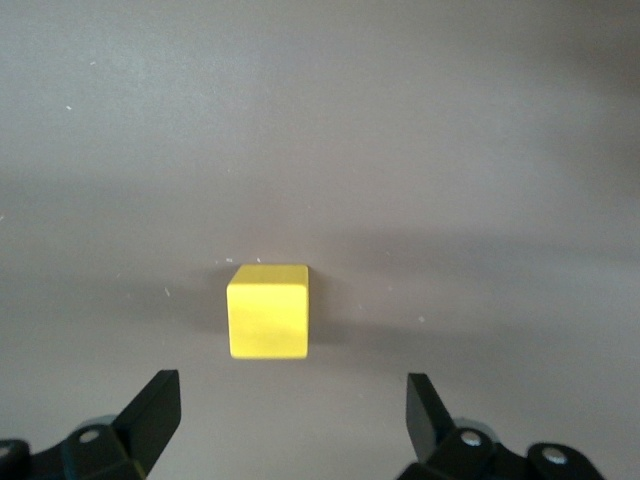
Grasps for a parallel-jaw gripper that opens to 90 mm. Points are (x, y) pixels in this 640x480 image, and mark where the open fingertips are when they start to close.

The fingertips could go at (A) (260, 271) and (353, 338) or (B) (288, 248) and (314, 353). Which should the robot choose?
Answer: B

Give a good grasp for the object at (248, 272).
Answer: [[224, 304], [325, 305]]

